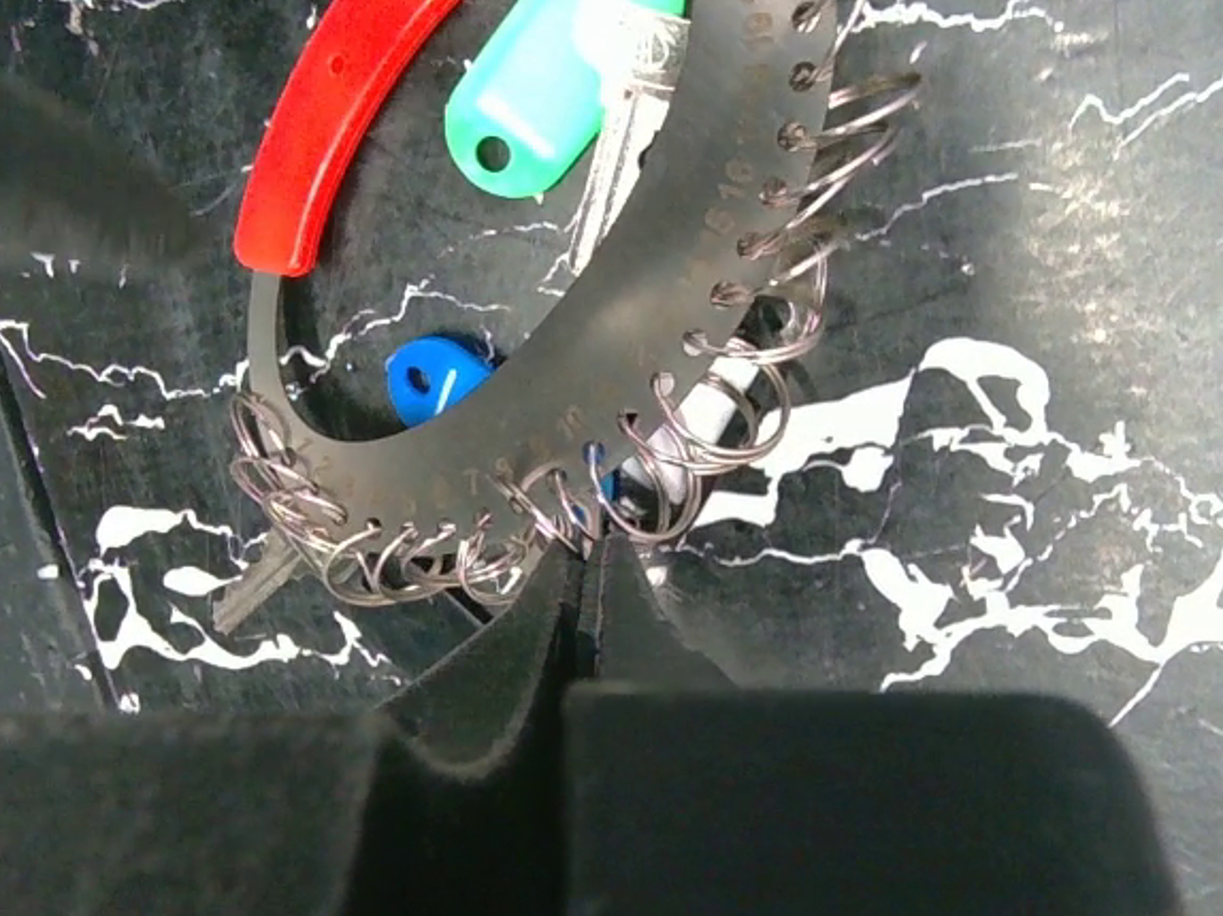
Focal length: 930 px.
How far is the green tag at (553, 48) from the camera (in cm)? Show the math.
Real size ≈ 1.8 cm
Endpoints: (508, 16), (599, 82)
Size in pixels = sqrt((599 - 508)^2 + (82 - 16)^2) = 112 px
Distance = focal length * real size / size in pixels = 930 * 1.8 / 112 = 14.9 cm
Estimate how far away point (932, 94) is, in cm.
13.9
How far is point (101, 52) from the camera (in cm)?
18.1
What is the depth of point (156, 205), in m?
0.11
